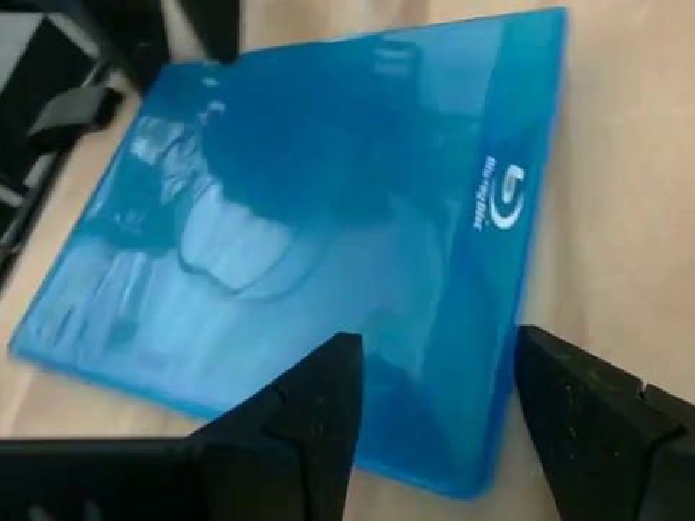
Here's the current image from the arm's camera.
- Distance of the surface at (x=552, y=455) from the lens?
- Approximately 0.082 m
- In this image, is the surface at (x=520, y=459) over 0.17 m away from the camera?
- Nope
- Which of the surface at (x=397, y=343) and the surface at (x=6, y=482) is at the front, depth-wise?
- The surface at (x=6, y=482)
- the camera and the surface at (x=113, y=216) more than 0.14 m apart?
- Yep
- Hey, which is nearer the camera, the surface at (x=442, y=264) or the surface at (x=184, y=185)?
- The surface at (x=442, y=264)
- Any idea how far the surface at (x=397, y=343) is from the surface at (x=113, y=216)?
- Approximately 0.122 m
